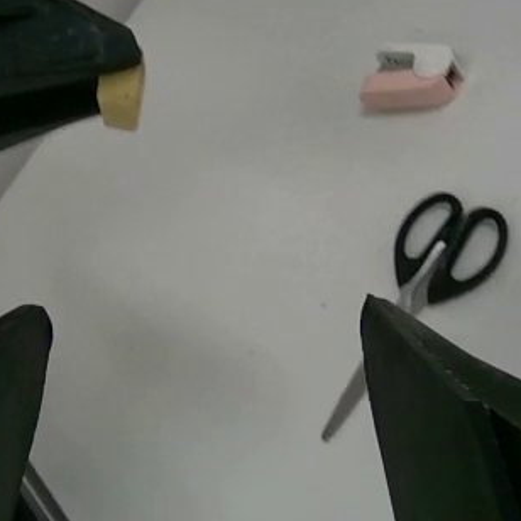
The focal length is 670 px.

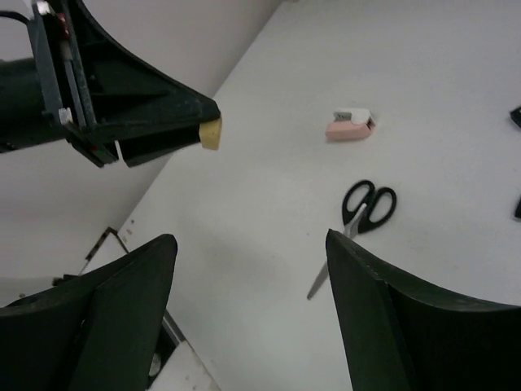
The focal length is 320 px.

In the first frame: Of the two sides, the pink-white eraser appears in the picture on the right.
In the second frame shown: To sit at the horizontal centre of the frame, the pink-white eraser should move left.
